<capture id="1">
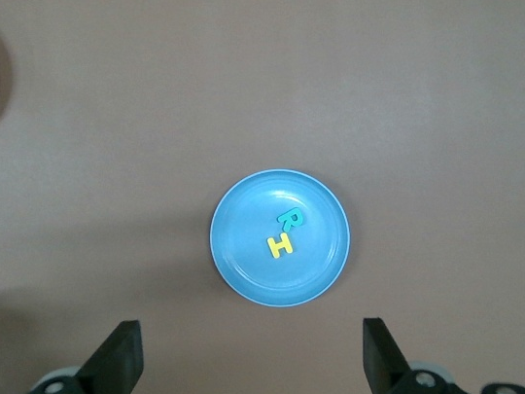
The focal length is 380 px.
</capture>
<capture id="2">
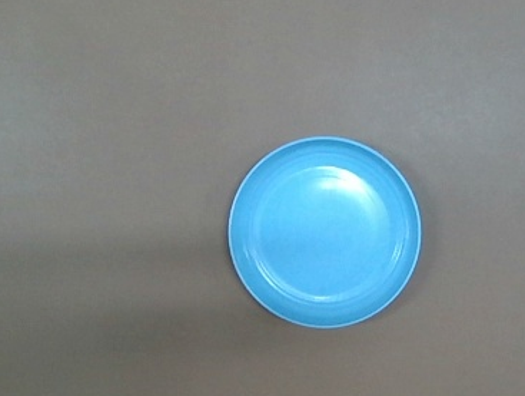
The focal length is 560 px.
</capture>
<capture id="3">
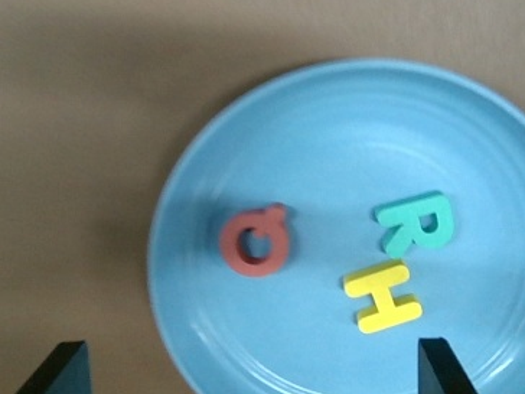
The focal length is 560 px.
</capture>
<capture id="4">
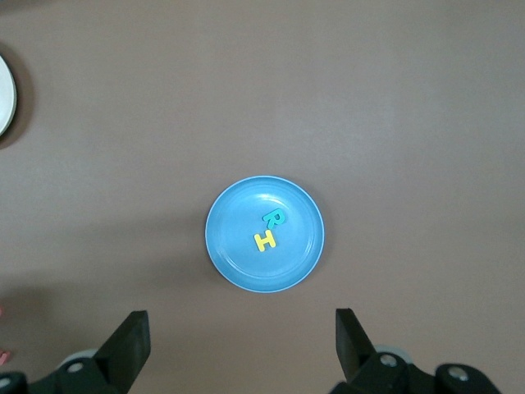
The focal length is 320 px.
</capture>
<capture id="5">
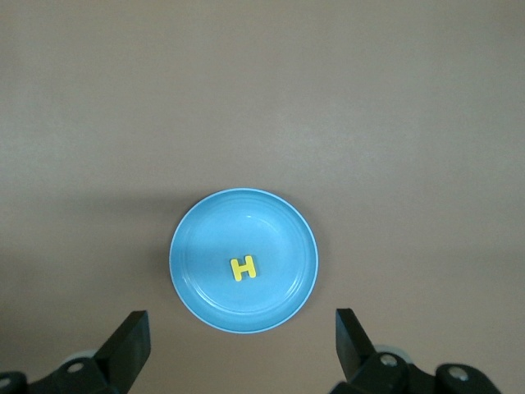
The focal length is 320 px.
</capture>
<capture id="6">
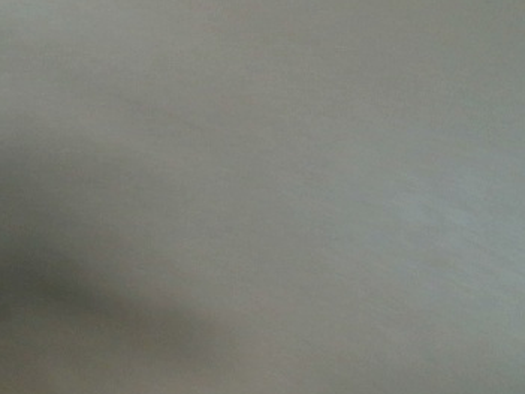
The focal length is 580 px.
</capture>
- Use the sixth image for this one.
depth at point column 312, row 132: 289 mm
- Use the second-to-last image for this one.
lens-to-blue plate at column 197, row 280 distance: 437 mm
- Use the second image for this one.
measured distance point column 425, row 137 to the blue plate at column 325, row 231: 145 mm
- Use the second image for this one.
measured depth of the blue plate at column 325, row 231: 580 mm
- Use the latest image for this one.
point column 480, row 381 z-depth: 294 mm
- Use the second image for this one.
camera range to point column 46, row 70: 621 mm
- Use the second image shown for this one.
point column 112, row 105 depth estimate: 613 mm
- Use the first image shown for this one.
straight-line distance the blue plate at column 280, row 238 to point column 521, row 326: 380 mm
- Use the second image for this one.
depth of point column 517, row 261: 559 mm
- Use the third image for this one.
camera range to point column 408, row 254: 268 mm
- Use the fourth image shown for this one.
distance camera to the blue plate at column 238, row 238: 545 mm
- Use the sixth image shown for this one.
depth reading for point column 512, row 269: 294 mm
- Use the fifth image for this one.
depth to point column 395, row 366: 100 mm
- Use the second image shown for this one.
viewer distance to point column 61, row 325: 635 mm
